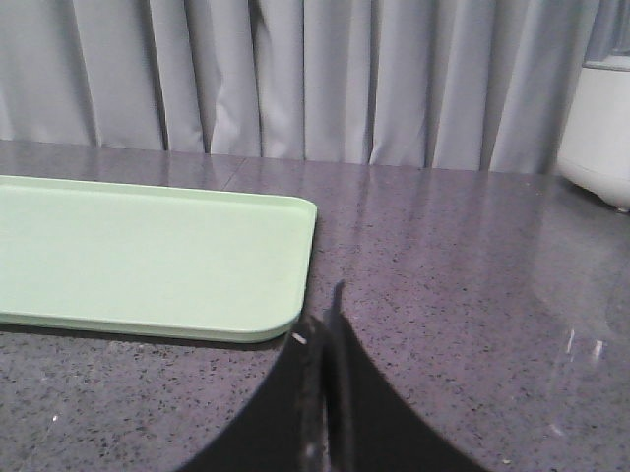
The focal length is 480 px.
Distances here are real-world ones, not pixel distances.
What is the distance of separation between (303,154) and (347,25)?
0.646ft

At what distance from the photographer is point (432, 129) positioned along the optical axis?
735 millimetres

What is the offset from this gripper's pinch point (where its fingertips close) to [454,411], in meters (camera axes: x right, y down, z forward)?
(0.070, 0.064, 0.133)

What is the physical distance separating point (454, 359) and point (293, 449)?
247 mm

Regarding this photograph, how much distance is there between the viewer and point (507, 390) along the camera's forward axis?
0.268 m

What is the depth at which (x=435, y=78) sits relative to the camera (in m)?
0.705

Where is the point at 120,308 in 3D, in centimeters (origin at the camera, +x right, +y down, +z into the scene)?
(-12.5, 5.5, 31.7)

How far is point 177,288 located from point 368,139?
1.530 feet

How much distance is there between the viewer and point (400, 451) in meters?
0.064

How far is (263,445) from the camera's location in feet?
0.218

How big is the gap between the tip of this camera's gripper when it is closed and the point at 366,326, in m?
0.207

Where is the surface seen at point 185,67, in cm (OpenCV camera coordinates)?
(-19.0, -23.7, 73.3)

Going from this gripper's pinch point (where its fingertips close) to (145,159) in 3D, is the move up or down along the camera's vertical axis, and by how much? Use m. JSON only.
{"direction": "up", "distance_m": 0.125}

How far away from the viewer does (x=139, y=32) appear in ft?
2.338

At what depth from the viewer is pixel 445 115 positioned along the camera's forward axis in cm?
71.2

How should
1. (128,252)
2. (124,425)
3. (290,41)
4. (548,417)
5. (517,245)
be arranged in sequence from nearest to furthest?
(124,425), (548,417), (128,252), (517,245), (290,41)

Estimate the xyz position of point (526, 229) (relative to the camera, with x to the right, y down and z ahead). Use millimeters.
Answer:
(224, 5, 510)

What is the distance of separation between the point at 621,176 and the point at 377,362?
433 millimetres

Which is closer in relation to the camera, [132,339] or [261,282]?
[132,339]

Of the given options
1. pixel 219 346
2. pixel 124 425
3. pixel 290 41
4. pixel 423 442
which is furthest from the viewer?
pixel 290 41

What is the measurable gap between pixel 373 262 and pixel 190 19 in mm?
509

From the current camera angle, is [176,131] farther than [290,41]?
Yes

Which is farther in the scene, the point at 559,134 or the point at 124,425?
the point at 559,134

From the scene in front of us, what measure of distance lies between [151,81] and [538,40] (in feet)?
1.828

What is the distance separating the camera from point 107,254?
389 mm

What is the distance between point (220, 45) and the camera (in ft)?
2.350

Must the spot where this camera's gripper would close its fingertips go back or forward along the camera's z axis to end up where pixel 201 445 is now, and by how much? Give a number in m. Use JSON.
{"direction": "forward", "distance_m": 0.104}
